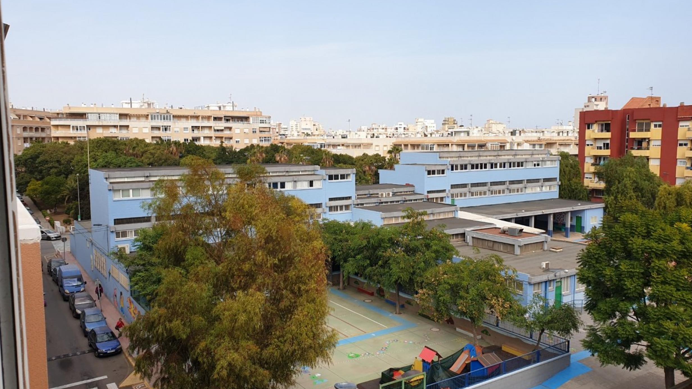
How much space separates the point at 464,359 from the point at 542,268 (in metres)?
7.42

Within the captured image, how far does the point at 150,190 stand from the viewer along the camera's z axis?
88.2ft

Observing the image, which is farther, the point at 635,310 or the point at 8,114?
the point at 635,310

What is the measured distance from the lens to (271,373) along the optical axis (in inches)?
498

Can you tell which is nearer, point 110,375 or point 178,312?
point 178,312

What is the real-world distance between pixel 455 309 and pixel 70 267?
2034cm

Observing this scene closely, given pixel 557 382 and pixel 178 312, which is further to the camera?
pixel 557 382

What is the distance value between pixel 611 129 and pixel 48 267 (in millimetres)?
46584

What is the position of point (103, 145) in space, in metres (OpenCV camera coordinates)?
(-23.91, -4.83, 53.69)

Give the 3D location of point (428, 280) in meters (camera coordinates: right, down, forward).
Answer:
(2.94, 3.07, 19.32)

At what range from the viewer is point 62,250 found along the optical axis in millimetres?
38001

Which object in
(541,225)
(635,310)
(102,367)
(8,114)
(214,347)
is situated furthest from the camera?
(541,225)

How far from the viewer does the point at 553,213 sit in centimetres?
4108

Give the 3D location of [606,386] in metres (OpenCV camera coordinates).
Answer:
(7.96, 5.86, 16.44)

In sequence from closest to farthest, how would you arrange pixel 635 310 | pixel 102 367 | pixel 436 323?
pixel 635 310
pixel 102 367
pixel 436 323

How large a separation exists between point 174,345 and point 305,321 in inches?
128

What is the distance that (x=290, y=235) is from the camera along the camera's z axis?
43.7 ft

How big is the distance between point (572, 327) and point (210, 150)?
5174 cm

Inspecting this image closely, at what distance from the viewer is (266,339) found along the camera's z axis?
12.6m

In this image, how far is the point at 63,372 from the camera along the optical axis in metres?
17.5

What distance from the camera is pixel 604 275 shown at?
15522 millimetres

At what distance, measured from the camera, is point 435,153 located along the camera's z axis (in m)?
42.1

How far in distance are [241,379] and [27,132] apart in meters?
73.7
